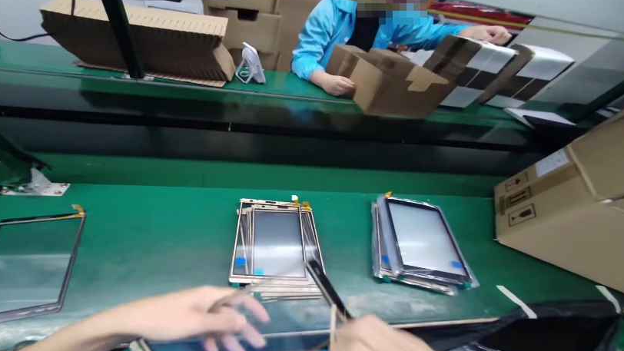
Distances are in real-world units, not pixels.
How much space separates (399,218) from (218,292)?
1.281 feet

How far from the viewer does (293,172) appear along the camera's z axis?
662 mm

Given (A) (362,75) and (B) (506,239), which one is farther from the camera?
(A) (362,75)

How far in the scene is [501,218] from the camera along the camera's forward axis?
25.37 inches

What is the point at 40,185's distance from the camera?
35.8 cm

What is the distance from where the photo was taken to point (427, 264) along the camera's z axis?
1.410ft

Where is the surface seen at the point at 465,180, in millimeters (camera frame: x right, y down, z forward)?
(454, 26, 837)

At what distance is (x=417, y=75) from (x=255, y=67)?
61.3 centimetres

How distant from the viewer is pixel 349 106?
115.7 cm

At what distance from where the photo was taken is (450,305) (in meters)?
0.42

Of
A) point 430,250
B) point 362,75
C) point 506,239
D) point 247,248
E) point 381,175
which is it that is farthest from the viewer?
point 362,75

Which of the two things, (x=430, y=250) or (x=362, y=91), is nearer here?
(x=430, y=250)

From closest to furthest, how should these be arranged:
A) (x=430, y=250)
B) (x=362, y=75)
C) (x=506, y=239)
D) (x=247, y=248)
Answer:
(x=247, y=248), (x=430, y=250), (x=506, y=239), (x=362, y=75)

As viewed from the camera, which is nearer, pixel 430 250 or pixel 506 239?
pixel 430 250

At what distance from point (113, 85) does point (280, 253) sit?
99.5 centimetres

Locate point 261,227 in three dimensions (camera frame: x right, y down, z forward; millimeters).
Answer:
(-93, 126, 423)

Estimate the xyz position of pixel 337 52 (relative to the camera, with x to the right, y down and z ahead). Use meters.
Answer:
(0.098, -0.722, 1.214)

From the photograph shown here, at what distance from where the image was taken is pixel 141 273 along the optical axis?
313mm

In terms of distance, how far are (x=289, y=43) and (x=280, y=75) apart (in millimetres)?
170

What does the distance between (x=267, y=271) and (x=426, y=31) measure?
5.320 feet

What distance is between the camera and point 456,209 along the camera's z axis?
671mm

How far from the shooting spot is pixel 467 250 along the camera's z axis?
0.55 m

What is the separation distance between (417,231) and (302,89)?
39.64 inches
